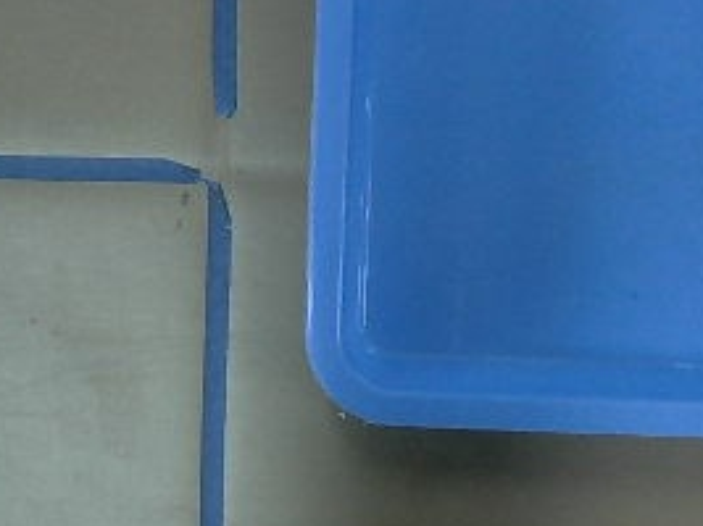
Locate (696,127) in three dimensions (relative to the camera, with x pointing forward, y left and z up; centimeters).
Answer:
(51.2, -14.3, 5.6)

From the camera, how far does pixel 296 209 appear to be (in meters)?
0.514

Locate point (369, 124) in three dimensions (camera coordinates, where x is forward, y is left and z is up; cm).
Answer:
(50.8, -0.8, 5.8)

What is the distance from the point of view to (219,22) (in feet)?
1.662

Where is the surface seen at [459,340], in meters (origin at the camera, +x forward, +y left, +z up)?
(0.519, -0.046, -0.033)

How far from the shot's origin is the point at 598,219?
1.689 feet

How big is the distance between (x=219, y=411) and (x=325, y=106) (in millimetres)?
141

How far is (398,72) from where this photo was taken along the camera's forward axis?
507 millimetres

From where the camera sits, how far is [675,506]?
52.9cm

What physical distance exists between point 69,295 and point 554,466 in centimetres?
22.0

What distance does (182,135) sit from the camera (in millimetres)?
511

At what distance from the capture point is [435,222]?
0.513 metres

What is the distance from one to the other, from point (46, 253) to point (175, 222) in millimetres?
57

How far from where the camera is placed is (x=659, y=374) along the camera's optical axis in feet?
1.693

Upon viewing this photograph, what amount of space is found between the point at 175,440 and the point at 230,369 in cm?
3.9

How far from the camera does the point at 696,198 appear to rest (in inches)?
20.27

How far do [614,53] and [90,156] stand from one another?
22.3 cm

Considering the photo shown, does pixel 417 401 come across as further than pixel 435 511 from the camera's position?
No

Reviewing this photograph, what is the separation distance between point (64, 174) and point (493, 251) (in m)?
0.184
